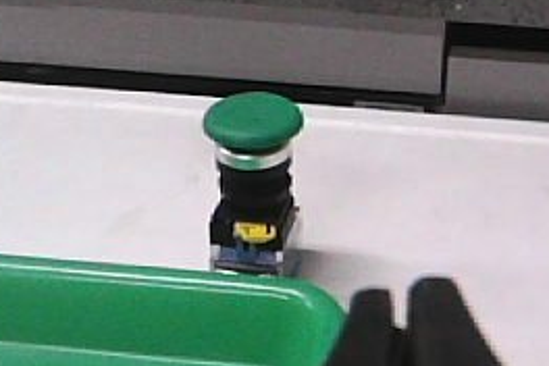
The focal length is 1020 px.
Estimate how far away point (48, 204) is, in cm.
47.2
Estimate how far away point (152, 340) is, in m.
0.379
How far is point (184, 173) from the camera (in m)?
0.499
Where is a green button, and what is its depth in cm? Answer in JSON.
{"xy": [250, 121], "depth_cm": 39.0}
